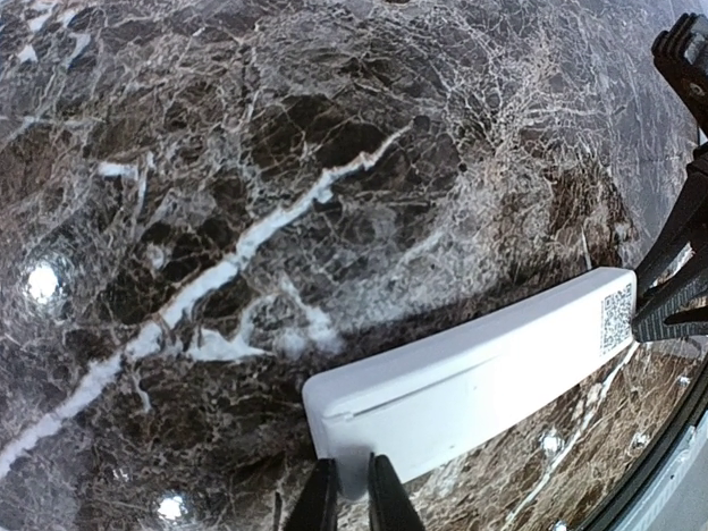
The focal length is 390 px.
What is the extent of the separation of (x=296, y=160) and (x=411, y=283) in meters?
0.051

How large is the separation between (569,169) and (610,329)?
7.0 cm

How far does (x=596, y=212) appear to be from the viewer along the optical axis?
0.521ft

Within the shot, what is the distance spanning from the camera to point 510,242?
0.447ft

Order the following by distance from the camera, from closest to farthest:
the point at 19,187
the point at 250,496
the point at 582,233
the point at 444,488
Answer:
1. the point at 19,187
2. the point at 250,496
3. the point at 444,488
4. the point at 582,233

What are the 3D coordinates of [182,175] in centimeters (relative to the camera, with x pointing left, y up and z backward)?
(4.5, 2.4, -9.3)

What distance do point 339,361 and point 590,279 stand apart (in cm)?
10.5

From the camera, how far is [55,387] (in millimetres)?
81

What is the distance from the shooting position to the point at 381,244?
0.116 meters

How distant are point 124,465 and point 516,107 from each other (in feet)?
0.604

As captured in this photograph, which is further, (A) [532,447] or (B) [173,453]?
(A) [532,447]

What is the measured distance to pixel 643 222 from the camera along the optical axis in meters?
0.180

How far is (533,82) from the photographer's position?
0.463 ft

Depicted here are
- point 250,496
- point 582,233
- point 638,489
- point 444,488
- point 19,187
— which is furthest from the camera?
point 638,489

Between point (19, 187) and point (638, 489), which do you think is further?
point (638, 489)

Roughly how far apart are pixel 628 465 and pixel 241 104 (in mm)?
298

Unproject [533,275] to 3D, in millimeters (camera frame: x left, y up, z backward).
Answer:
(-70, -4, -142)

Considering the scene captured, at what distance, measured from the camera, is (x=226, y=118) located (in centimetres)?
9.7

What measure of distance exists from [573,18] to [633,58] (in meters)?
0.069

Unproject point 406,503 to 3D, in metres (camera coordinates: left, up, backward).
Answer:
(-0.011, -0.048, -0.068)

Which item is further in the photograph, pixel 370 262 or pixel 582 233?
pixel 582 233

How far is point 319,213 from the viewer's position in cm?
10.8

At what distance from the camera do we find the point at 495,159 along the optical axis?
13.2 centimetres
